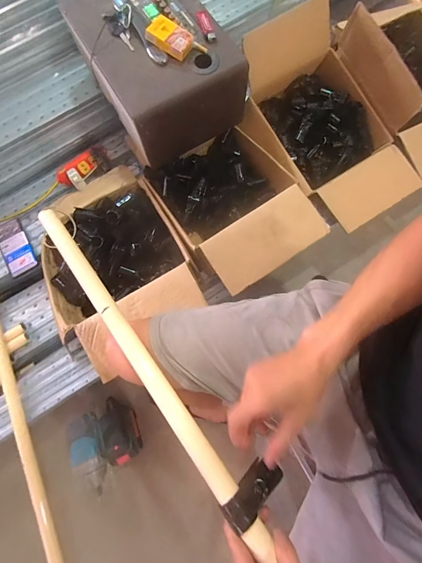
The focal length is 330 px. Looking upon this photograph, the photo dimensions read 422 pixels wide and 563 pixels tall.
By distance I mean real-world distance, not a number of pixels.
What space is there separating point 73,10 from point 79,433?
887mm

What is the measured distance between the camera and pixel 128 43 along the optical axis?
63.5cm

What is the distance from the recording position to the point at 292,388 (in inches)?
14.67

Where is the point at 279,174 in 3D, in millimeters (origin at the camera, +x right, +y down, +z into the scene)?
(170, -265, 778)

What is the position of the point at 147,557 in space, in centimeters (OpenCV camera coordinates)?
(-14.8, 63.0, 85.7)

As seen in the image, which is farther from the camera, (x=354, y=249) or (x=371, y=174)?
(x=354, y=249)

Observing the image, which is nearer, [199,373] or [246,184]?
[199,373]

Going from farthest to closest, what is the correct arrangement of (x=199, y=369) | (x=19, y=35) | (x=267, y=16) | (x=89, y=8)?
(x=267, y=16)
(x=19, y=35)
(x=89, y=8)
(x=199, y=369)

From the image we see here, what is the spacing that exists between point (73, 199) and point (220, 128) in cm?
43.9

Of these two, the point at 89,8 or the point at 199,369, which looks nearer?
the point at 199,369

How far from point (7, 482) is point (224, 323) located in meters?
0.796

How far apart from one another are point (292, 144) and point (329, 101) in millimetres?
151

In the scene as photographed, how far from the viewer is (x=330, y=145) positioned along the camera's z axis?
90.8 cm

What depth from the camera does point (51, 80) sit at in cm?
86.0

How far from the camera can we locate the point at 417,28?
34.18 inches

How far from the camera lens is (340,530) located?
0.455 meters

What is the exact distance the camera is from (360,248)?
95.4 centimetres

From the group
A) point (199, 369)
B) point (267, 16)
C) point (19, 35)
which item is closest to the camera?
point (199, 369)

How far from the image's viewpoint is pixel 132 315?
2.232 ft

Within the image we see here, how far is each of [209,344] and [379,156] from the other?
27.99 inches

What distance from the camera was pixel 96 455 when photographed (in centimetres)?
66.7

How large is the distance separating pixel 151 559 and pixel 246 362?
26.90 inches

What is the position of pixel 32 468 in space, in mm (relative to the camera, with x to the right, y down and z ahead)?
(-374, 383, 744)
